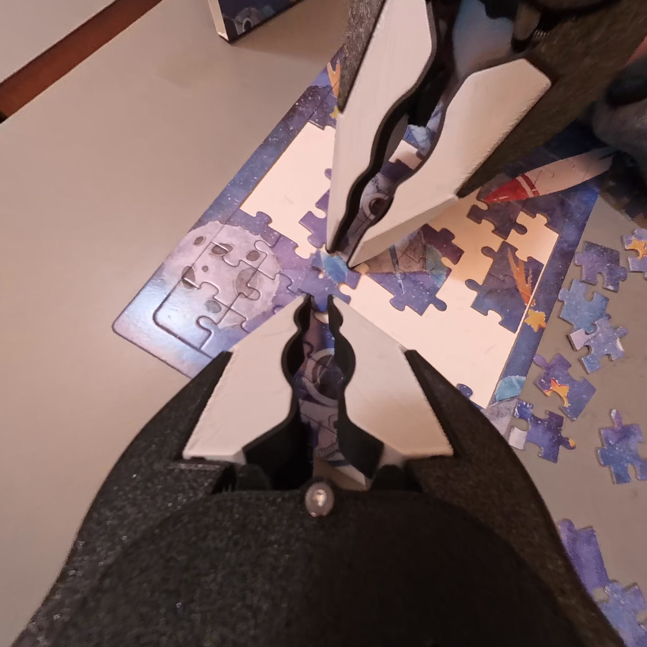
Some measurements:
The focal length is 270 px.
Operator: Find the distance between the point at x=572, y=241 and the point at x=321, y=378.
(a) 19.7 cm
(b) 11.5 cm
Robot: a
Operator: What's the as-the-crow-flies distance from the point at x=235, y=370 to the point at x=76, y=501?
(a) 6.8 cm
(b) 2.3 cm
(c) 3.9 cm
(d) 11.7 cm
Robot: d
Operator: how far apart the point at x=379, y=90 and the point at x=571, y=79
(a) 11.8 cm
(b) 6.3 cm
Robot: b
